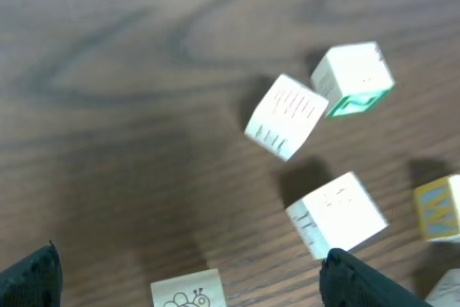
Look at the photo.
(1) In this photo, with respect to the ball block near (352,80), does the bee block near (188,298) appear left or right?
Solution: left
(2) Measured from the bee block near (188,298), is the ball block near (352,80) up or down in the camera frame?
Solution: up
